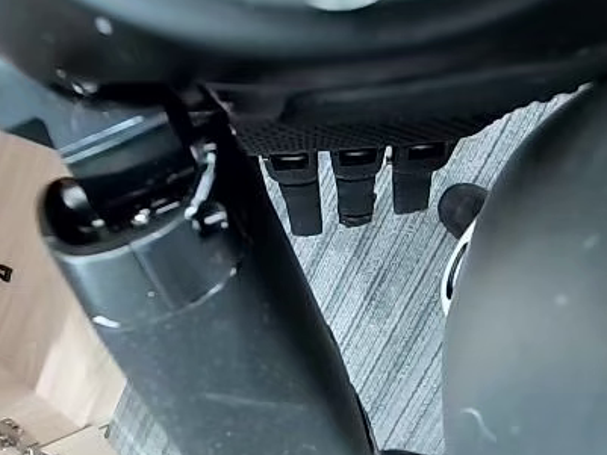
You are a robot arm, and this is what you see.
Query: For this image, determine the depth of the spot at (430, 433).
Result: 525 mm
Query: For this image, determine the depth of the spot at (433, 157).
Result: 109 mm
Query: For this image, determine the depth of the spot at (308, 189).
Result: 146 mm
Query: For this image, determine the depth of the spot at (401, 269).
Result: 545 mm
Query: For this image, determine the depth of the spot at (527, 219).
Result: 71 mm
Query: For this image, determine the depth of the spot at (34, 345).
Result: 617 mm
